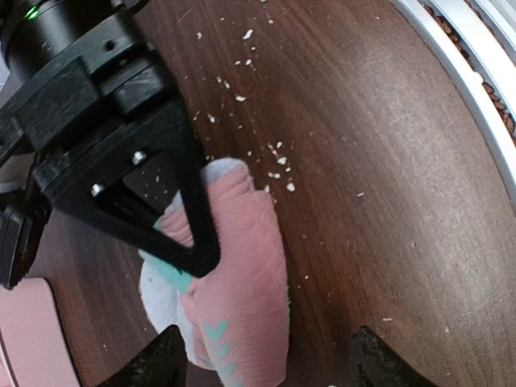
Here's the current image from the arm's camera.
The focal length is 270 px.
Input: how much further does the gripper need to advance to be level with the pink fabric at column 243, row 294
Give it in metres. Answer in a sentence.
Output: Ignoring sideways offset, the pink fabric at column 243, row 294 is ahead of the fingertips along the gripper's pointing direction by 0.023 m.
Input: Measure how far the pink fabric at column 243, row 294 sits above or below the gripper's centerline in the wrist view. Give it in metres. Answer in a sentence.
Output: Seen from the wrist camera, the pink fabric at column 243, row 294 sits off the gripper axis vertically, at 0.004 m up.
Input: Lateral offset direction of the pink fabric at column 243, row 294 relative to the TCP: left or right? Answer in a sentence.
Output: In the photo, the pink fabric at column 243, row 294 is found to the left of the gripper.
